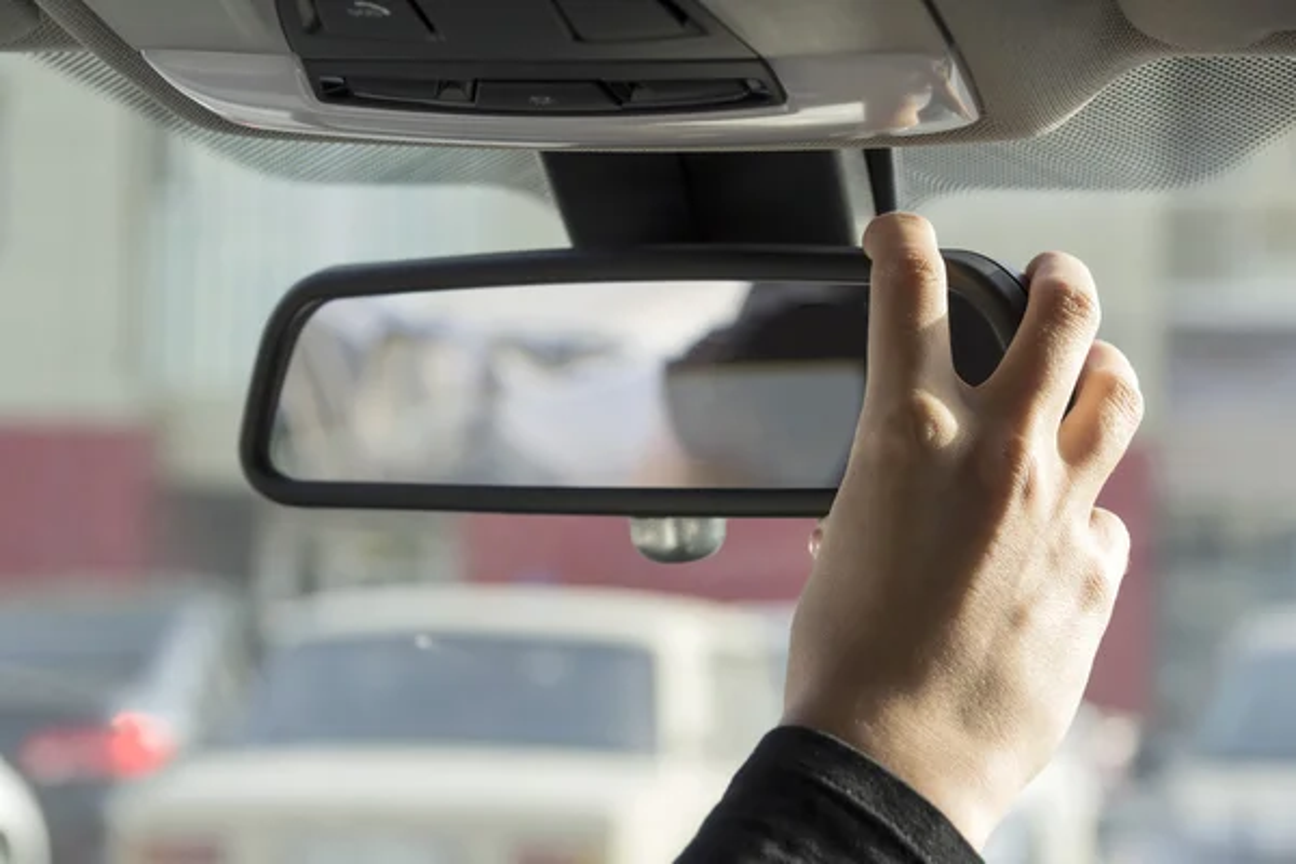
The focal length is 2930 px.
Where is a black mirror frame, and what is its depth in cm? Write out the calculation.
Location: (571, 266)
Endpoints: (247, 415), (1024, 292)
Apparent size = √((1024 − 247)² + (415 − 292)²) = 787 px
Real size ≈ 23.5 cm
Distance = focal length × real size ÷ apparent size = 2930 × 23.5 ÷ 787 = 87.5 cm
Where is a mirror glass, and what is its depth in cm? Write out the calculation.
Location: (582, 385)
Endpoints: (284, 398), (990, 353)
Apparent size = √((990 − 284)² + (398 − 353)²) = 707 px
Real size ≈ 21.9 cm
Distance = focal length × real size ÷ apparent size = 2930 × 21.9 ÷ 707 = 90.8 cm
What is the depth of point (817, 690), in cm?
67.2
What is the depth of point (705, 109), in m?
0.752
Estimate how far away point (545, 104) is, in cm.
75.7
